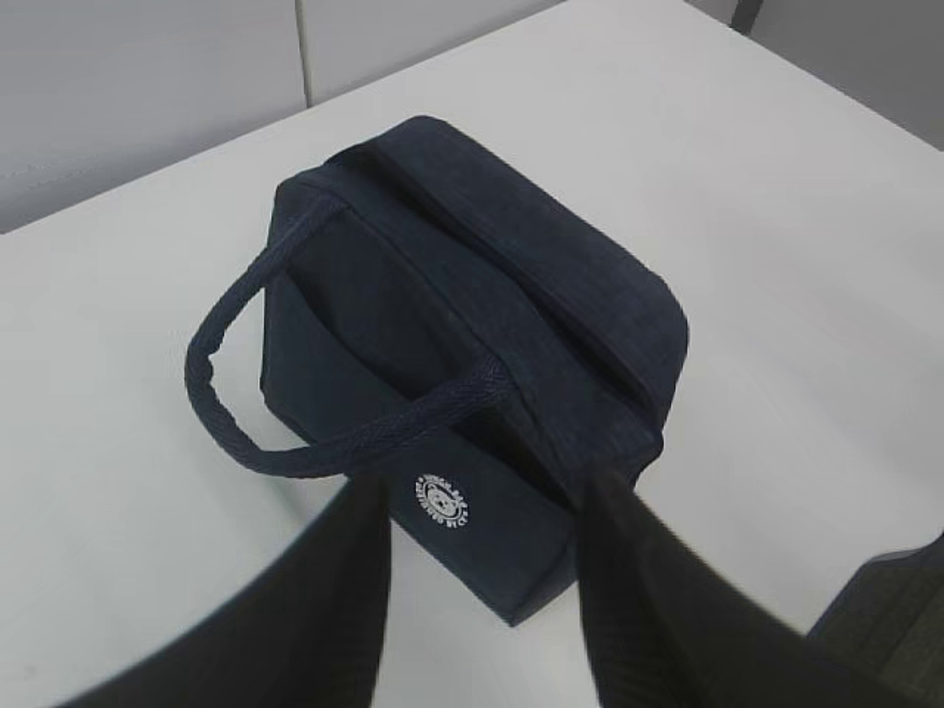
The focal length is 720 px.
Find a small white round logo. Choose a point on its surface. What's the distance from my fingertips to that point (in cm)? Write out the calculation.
Where the fingertips would meet: at (488, 544), depth ≈ 12.0 cm
Small white round logo: at (444, 497), depth ≈ 37.6 cm
Forward = object depth - fingertip depth = 37.6 - 12.0 = 25.6 cm
Right of the fingertips ≈ -1.7 cm
Down from the fingertips ≈ 5.2 cm
Straight-line distance = √(forward² + right² + down²) = √(25.6² + (-1.7)² + 5.2²) = 26.2 cm
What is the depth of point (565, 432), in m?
0.299
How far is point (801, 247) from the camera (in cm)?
61.3
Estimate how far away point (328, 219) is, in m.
0.333
